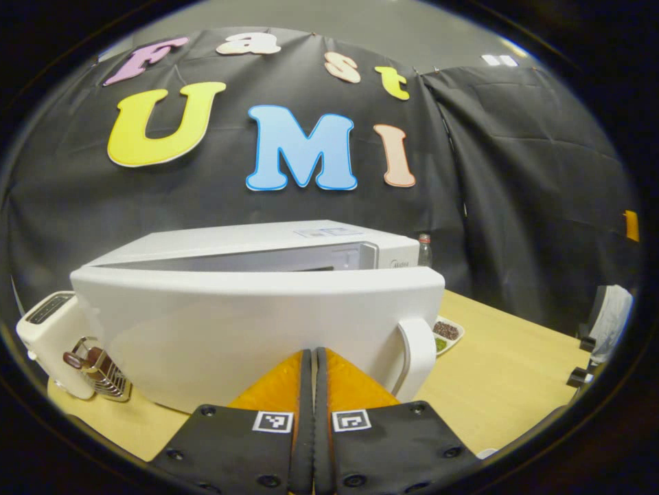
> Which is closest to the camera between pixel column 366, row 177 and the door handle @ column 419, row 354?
door handle @ column 419, row 354
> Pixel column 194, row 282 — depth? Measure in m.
0.119
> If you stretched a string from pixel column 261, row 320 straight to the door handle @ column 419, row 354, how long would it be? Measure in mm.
108
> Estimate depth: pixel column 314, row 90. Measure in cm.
60.6
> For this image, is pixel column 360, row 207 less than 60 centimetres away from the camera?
no
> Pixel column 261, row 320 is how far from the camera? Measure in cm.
12.6
